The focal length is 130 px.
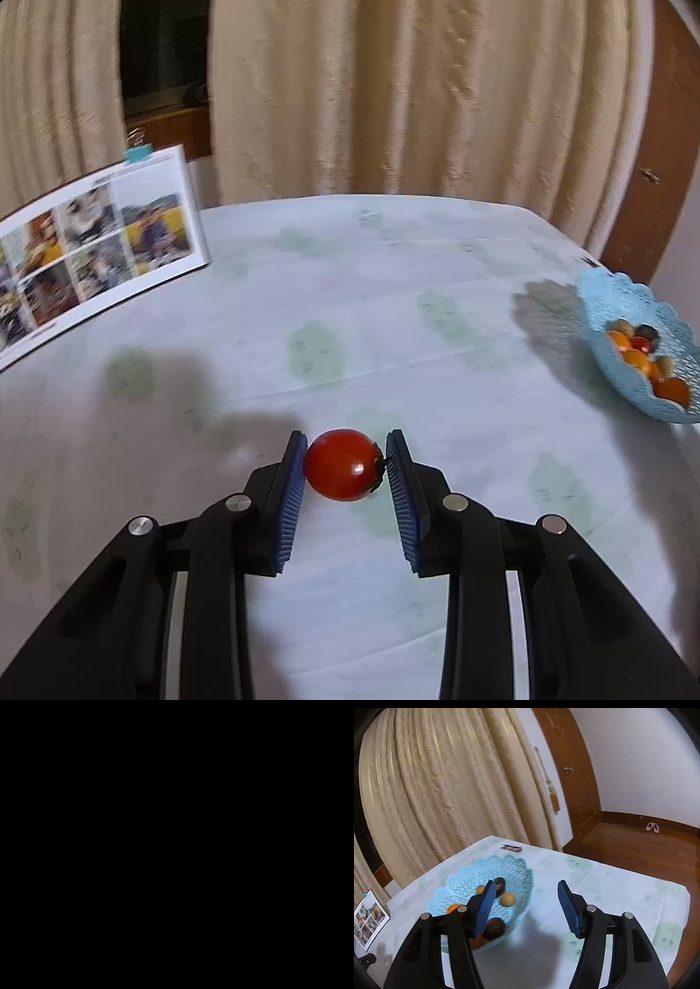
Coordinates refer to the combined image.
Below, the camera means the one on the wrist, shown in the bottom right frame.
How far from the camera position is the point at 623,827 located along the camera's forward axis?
5.413 ft

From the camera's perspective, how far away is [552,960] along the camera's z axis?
0.374ft

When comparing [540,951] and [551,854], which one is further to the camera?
[551,854]

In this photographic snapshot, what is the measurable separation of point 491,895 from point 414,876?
788mm

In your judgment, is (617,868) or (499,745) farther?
(499,745)

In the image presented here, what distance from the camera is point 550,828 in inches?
39.93

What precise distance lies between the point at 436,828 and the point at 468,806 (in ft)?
0.792

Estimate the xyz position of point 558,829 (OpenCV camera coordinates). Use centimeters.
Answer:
(33.8, -21.0, 134.4)

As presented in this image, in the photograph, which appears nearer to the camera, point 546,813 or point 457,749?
point 457,749

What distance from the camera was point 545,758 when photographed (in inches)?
42.06

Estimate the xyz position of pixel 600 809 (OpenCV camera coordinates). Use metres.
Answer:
(1.295, -0.689, 1.966)

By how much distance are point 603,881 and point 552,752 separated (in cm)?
142.3

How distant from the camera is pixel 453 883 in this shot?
25.8cm

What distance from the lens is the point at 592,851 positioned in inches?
57.94

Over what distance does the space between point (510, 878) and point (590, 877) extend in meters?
0.149

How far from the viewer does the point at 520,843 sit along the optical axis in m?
0.422

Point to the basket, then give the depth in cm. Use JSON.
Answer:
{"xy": [455, 892], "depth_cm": 25.2}

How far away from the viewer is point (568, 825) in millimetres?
1456
